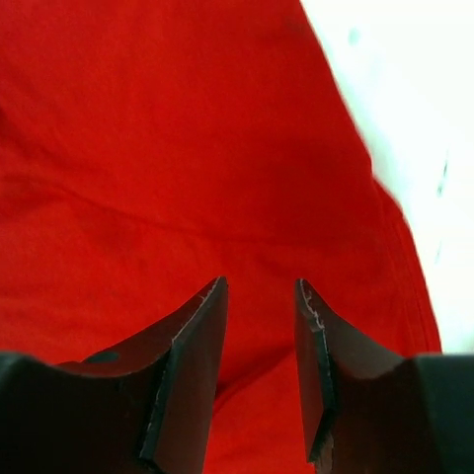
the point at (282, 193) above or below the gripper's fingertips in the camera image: above
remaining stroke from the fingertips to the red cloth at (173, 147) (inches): 2.9
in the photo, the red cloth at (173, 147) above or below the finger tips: above
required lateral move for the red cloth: left
